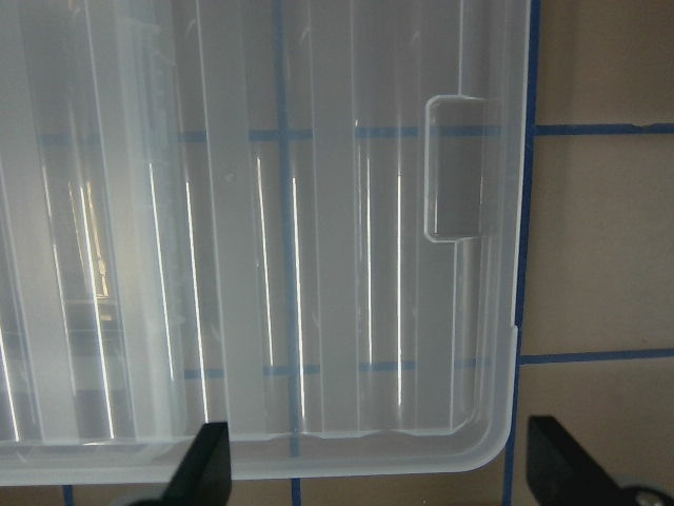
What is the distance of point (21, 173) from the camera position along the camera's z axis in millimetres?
366

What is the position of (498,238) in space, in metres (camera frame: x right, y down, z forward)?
(0.106, -0.009, 0.325)

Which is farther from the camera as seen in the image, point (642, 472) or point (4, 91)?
point (642, 472)

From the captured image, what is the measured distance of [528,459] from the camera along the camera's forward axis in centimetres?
14.4

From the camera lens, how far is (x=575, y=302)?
514 millimetres

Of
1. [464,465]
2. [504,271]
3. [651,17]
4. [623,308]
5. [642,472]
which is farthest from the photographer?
[642,472]

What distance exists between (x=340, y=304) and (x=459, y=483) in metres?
0.277

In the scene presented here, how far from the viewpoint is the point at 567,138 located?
0.477 metres

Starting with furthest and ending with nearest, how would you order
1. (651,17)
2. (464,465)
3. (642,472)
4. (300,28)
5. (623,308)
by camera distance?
(642,472) > (623,308) > (651,17) > (300,28) > (464,465)

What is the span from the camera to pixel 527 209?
1.598 ft

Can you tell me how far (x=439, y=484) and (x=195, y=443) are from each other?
1.623 feet

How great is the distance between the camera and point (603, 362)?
0.532 metres

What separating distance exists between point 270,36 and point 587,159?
32.3 centimetres

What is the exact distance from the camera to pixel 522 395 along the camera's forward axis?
1.752 feet

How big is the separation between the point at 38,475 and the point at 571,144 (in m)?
0.526

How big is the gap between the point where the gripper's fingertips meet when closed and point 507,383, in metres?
0.201

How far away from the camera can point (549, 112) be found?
470 millimetres

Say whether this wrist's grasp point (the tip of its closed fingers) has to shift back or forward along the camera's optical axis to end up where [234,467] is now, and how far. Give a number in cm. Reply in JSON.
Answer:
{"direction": "forward", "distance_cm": 20.0}

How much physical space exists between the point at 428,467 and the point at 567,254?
0.274 m

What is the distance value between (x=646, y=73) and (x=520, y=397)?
35.1 centimetres

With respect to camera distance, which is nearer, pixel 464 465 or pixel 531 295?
pixel 464 465

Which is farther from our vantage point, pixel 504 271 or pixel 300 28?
pixel 300 28

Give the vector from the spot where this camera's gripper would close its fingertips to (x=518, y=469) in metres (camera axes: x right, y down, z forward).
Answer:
(0.192, 0.188, 0.395)

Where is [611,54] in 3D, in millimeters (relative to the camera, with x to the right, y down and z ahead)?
(258, -188, 462)

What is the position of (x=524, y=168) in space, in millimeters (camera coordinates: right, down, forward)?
(181, -83, 478)

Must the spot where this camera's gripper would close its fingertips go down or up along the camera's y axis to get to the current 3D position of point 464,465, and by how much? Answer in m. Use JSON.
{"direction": "down", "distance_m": 0.092}

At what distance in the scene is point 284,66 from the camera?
409 mm
